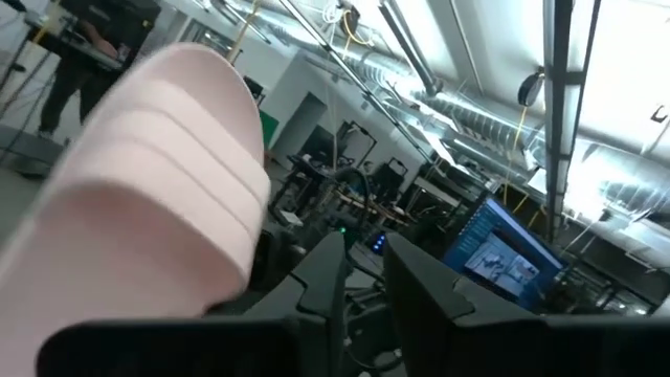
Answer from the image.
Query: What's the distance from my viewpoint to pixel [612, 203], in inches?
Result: 143.5 in
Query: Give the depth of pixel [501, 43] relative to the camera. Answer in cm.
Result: 327.9 cm
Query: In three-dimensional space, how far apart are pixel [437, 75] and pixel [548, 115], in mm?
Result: 2632 mm
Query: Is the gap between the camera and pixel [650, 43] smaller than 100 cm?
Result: No
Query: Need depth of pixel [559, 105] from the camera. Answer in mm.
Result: 1986 mm
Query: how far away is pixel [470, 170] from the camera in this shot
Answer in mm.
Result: 4840 mm
